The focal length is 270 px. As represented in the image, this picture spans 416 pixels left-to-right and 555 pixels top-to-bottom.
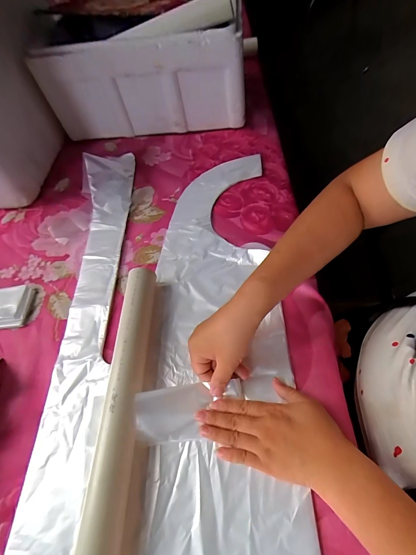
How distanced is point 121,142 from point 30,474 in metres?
0.608

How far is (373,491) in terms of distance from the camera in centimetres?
19.0

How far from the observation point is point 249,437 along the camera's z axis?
0.264m

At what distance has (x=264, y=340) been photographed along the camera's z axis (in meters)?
0.343

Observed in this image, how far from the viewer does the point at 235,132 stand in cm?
62.0

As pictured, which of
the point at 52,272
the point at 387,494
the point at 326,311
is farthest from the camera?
the point at 52,272

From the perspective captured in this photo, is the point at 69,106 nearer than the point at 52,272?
No

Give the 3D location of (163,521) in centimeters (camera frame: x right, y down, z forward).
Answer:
(-4.4, 24.5, 24.8)

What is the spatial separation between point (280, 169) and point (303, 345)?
36.7cm

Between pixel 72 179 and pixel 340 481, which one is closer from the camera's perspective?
pixel 340 481

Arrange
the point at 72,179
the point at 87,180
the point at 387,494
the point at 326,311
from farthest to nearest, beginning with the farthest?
1. the point at 72,179
2. the point at 87,180
3. the point at 326,311
4. the point at 387,494

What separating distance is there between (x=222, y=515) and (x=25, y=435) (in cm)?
24.8

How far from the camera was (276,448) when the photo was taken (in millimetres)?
241

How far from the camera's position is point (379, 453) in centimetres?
26.4

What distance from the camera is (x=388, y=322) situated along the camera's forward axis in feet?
1.106

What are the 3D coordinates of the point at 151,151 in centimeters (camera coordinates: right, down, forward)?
(-11.1, -25.2, 61.4)

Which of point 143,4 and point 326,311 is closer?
point 326,311

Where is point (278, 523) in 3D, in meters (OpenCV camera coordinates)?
(0.068, 0.239, 0.230)

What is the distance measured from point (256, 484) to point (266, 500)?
0.65 inches

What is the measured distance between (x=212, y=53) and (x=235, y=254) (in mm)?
379

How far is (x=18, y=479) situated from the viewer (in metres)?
0.297

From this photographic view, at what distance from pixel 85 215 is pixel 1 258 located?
0.496 ft

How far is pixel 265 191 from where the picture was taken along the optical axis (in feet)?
1.679
